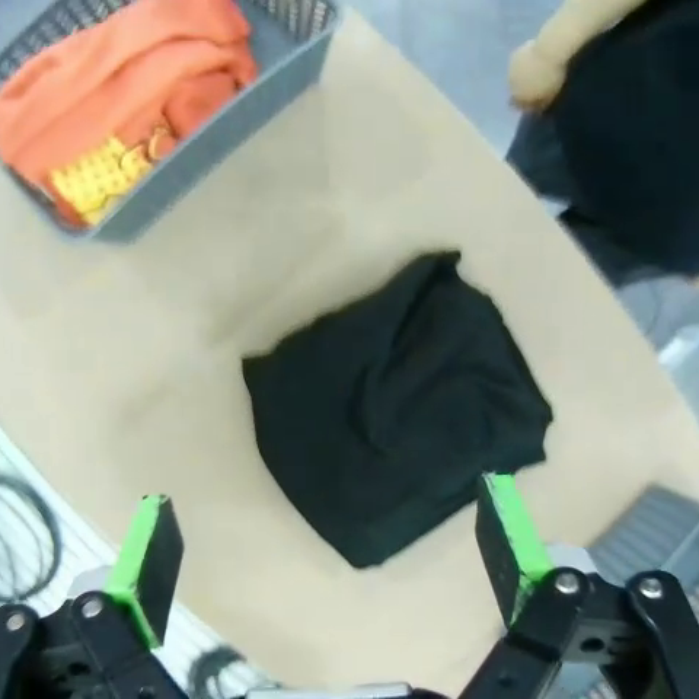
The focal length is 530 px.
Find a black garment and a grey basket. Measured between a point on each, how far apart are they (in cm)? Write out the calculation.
Black garment: at (405, 393), depth: about 45.9 cm
Grey basket: at (291, 29), depth: about 47.0 cm
Difference in the image plane: about 38.5 cm
Depth difference = 47.0 - 45.9 = 1.1 cm
Distance = sqrt(difference in the image plane^2 + depth difference^2) = sqrt(38.5^2 + 1.1^2) = 38.5 cm
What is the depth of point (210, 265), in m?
0.508
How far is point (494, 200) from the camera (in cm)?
52.5
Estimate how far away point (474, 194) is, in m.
0.523
